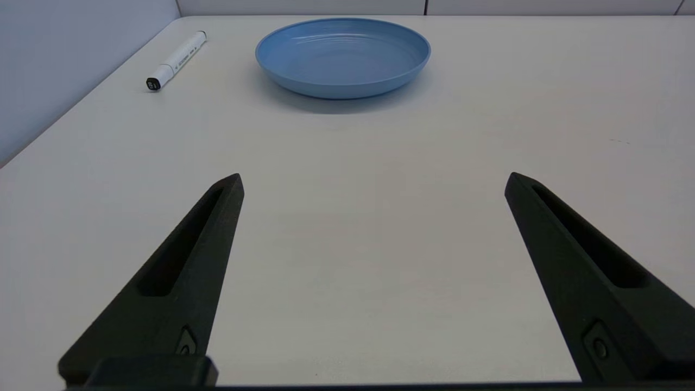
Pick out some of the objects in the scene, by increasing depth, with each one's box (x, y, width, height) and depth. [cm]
- white marker: [146, 31, 60, 60]; 42.1 cm
- blue plate: [256, 18, 175, 81]; 44.1 cm

